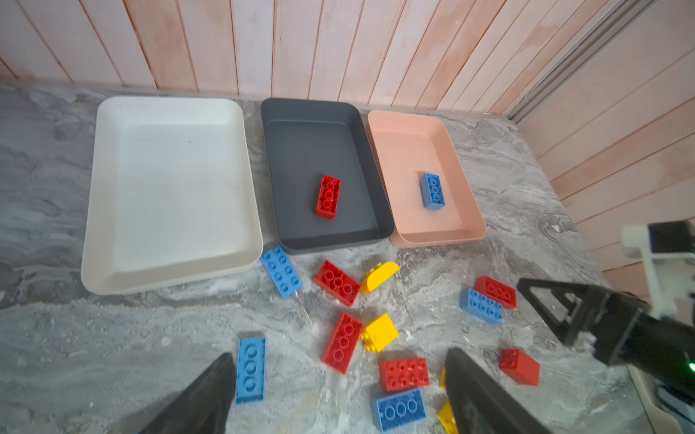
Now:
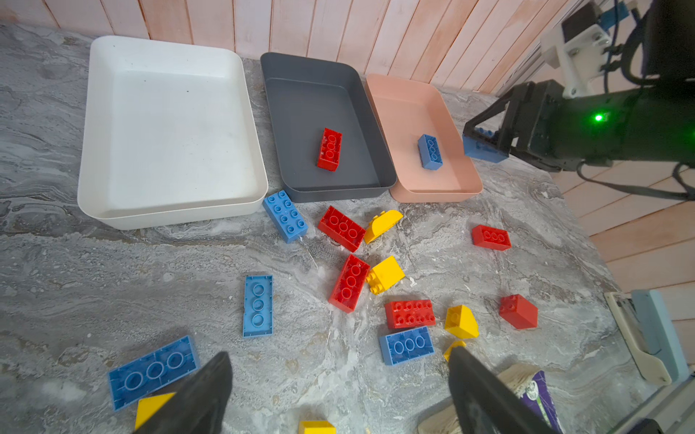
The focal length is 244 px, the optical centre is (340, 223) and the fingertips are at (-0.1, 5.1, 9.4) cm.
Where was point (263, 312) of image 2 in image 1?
[255, 376]
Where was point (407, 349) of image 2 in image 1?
[398, 415]
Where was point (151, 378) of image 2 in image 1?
out of view
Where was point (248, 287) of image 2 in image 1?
[242, 350]
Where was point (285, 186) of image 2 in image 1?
[281, 241]
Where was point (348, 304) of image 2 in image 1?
[340, 366]
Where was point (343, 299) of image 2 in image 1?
[335, 362]
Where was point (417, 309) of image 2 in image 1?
[410, 370]
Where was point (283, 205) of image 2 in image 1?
[279, 262]
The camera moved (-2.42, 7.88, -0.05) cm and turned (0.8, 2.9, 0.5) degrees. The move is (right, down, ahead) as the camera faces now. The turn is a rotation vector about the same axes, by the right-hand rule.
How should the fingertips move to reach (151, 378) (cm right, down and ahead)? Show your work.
In image 1: out of view, so can't triangulate
Depth ≈ 21.9 cm
Right of the camera ≈ -17.0 cm
Down from the camera ≈ 13.0 cm
Offset = (right, down, depth) - fingertips = (-17.0, 13.0, 21.9) - (-0.1, 5.1, 9.4) = (-16.9, 7.9, 12.5) cm
Between the fingers? no
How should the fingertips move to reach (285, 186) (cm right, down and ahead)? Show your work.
In image 1: (281, 241)
Lens distortion: small
With the camera's turn undone = (281, 241) rotated by (-0.8, -2.9, -0.5) degrees = (268, 245)
Shift in y = 245 - 186 = 59 px
Pixels from centre = 245 - 223 = 22 px
Depth = (focal length · move down - pixels from centre · move ahead) / shift = (244 · 7.88 - 22 · (-0.05)) / 59 = (1922.72 - (-1.1)) / 59 = 1923.82 / 59 = 32.6 cm
Right of the camera ≈ -7.3 cm
Down from the camera ≈ -4.7 cm
Offset = (right, down, depth) - fingertips = (-7.3, -4.7, 32.6) - (-0.1, 5.1, 9.4) = (-7.2, -9.8, 23.2) cm
Between the fingers? no
